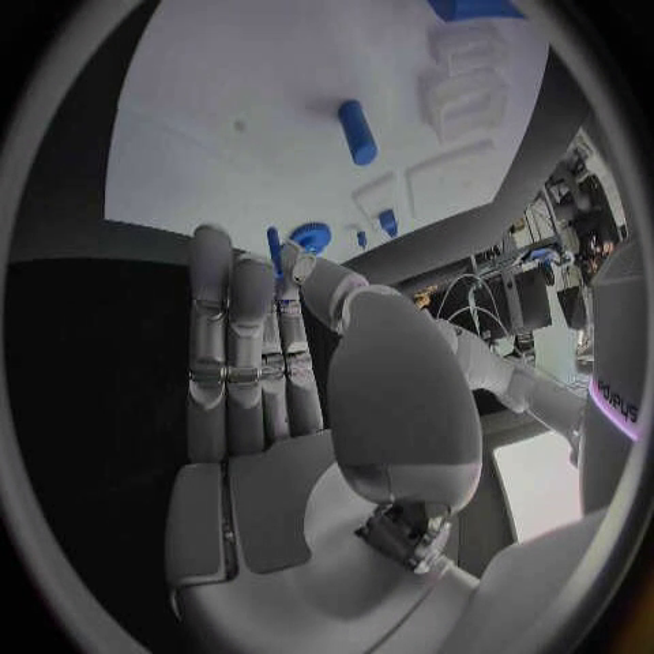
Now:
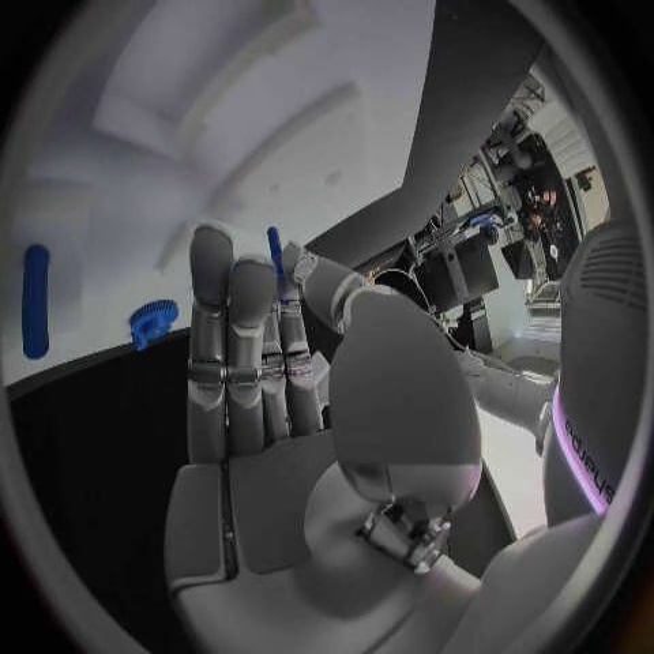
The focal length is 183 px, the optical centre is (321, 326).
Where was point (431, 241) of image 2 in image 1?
[492, 267]
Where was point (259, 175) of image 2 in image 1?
[440, 167]
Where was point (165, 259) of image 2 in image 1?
[365, 189]
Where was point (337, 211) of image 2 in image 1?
[452, 208]
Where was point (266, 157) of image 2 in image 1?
[448, 160]
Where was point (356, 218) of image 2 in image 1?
[456, 219]
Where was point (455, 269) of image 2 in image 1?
[513, 298]
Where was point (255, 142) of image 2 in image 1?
[449, 150]
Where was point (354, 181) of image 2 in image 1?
[471, 190]
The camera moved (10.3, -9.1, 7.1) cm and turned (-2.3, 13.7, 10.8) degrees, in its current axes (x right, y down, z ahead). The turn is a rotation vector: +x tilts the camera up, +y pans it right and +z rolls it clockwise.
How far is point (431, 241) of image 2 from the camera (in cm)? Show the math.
In image 1: (492, 267)
Lens distortion: too large to triangulate
Depth by eye ≈ 94.9 cm
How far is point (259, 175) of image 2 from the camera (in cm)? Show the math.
In image 1: (440, 167)
Lens distortion: too large to triangulate
Depth by eye ≈ 9.5 cm
